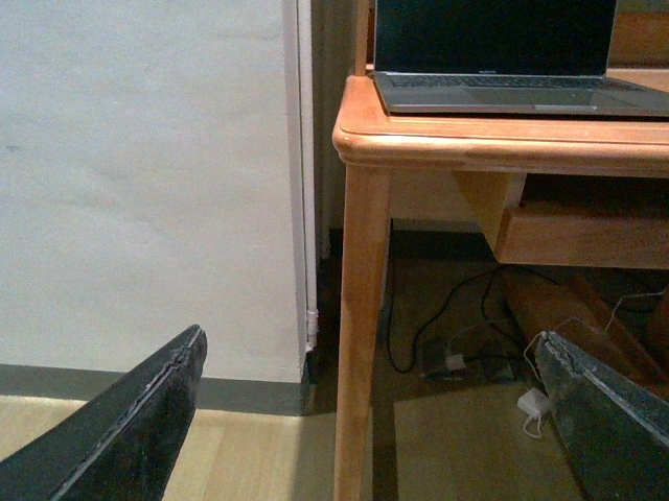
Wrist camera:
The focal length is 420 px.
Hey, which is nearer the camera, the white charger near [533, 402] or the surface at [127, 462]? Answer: The surface at [127, 462]
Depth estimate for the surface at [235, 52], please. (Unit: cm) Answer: 57.0 centimetres
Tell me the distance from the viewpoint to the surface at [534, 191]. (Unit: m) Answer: 0.359 metres
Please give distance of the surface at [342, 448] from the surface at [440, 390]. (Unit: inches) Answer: 21.6 inches
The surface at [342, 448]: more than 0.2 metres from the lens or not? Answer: Yep
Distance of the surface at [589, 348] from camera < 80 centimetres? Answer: Nope
